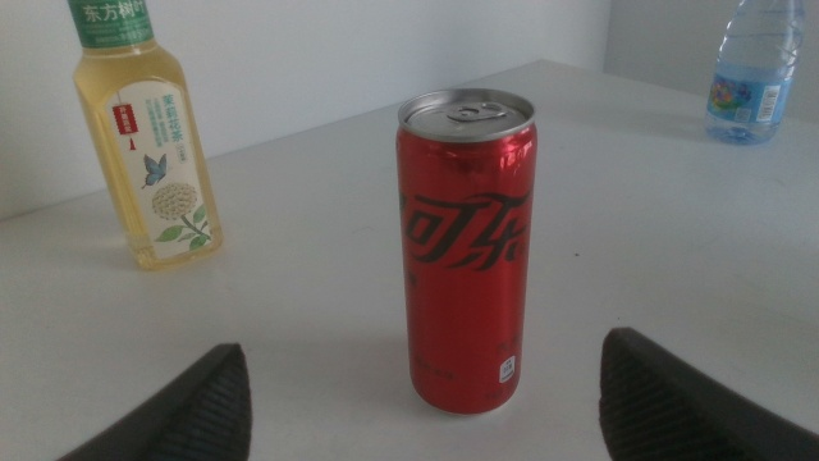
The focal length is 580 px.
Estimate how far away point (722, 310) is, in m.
0.345
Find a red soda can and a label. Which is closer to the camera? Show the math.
Red soda can: at (467, 132), depth: about 21.3 cm
Label: at (149, 115), depth: about 35.2 cm
Compare the depths: 21.3 < 35.2
Closer to the camera: red soda can
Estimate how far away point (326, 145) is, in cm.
58.1
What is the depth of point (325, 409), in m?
0.291
